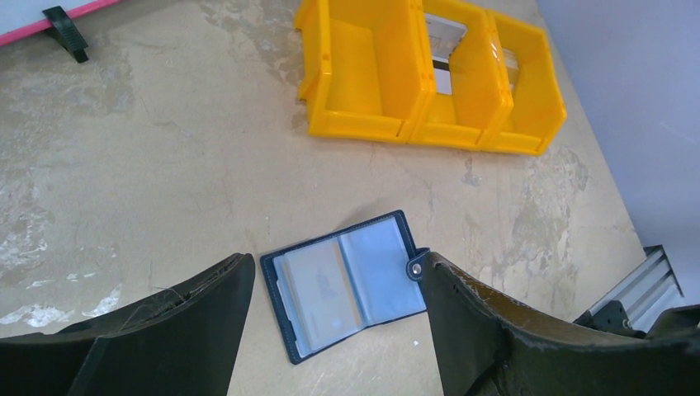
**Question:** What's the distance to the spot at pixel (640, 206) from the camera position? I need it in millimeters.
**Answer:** The spot at pixel (640, 206) sits about 644 mm away.

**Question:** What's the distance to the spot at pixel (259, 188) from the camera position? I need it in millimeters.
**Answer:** The spot at pixel (259, 188) sits about 350 mm away.

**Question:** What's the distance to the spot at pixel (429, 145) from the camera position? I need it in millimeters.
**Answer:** The spot at pixel (429, 145) sits about 465 mm away.

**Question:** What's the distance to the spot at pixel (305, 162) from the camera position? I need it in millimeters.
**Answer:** The spot at pixel (305, 162) sits about 378 mm away.

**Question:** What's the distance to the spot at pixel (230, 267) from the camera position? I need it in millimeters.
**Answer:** The spot at pixel (230, 267) sits about 121 mm away.

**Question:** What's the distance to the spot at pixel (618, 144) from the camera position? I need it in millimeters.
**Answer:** The spot at pixel (618, 144) sits about 639 mm away.

